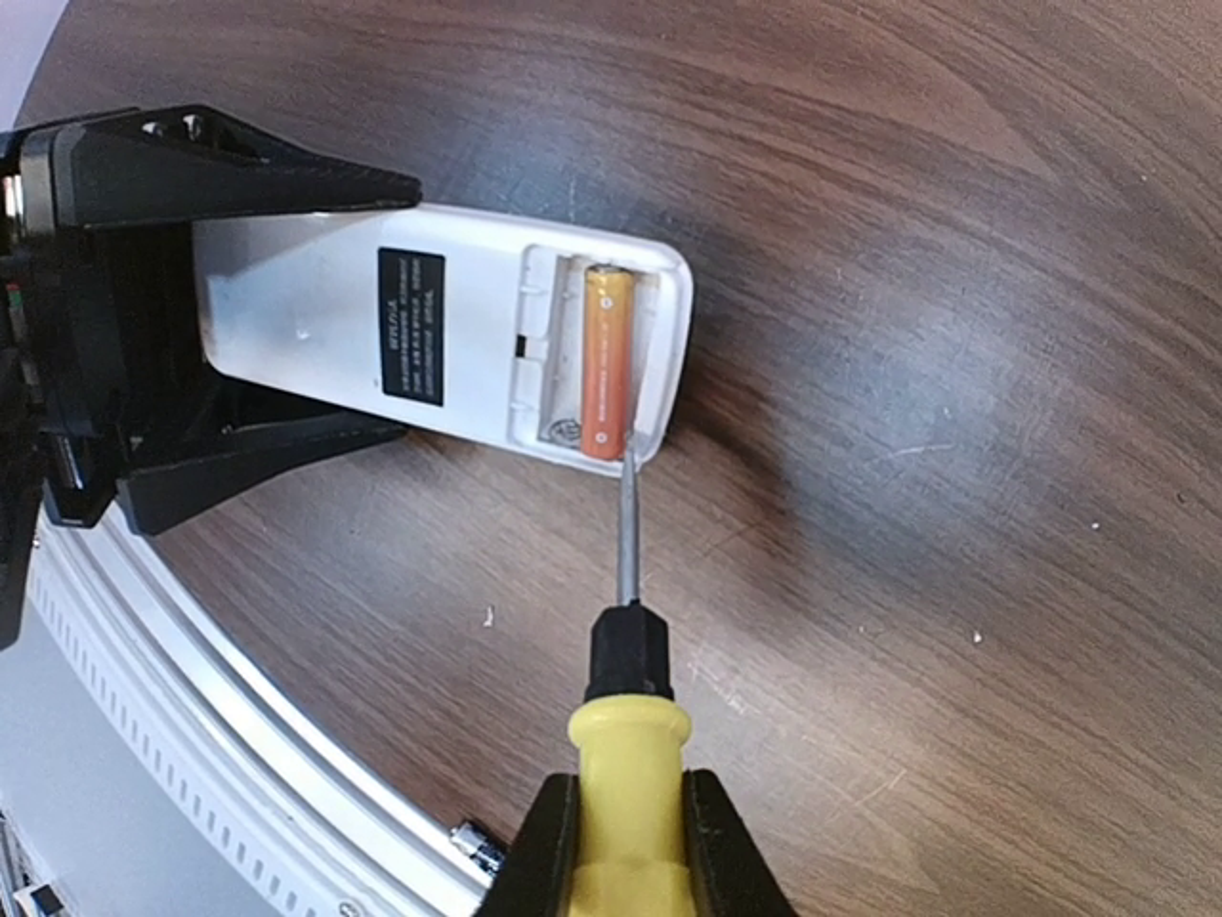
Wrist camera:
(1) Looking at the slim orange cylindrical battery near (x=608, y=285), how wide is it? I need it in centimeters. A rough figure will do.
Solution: Somewhere near 1cm.
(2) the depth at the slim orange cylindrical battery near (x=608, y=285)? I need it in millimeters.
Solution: That's 128mm.
